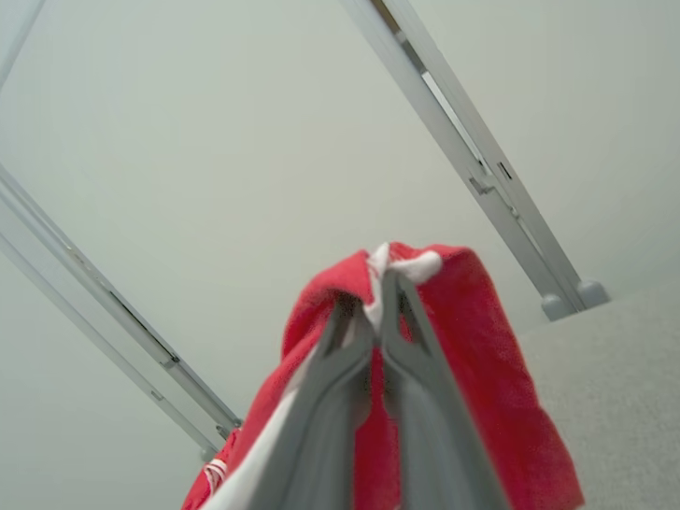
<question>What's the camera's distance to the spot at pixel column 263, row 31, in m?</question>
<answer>0.762m.</answer>
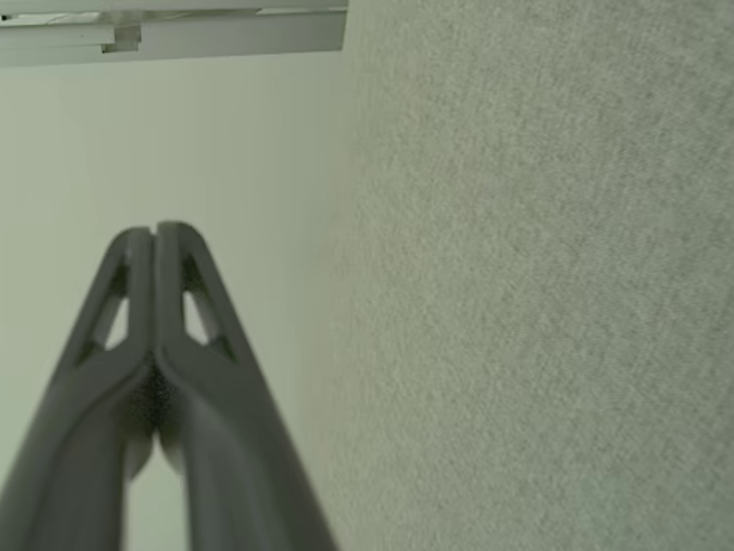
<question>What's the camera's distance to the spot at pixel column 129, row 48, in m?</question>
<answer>0.695m.</answer>
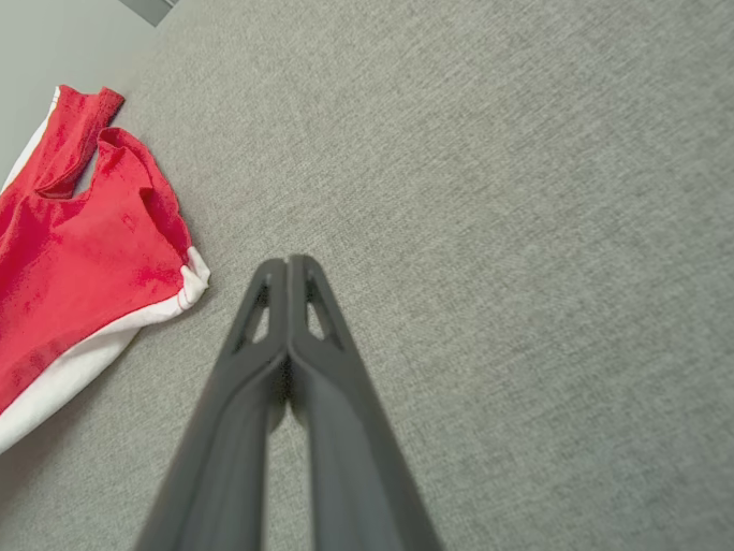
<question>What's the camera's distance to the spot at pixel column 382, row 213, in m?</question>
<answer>0.186m.</answer>
